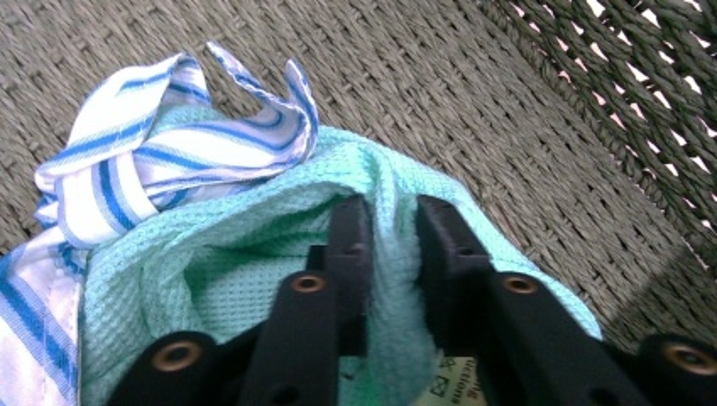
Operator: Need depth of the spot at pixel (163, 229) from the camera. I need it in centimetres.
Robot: about 9.3 cm
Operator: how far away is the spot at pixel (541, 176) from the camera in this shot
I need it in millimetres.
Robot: about 158 mm
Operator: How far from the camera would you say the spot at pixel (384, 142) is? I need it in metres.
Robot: about 0.154 m
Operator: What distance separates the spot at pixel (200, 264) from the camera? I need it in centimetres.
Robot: about 10.9 cm
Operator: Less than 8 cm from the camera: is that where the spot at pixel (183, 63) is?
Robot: no
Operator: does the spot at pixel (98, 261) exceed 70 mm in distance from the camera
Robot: yes
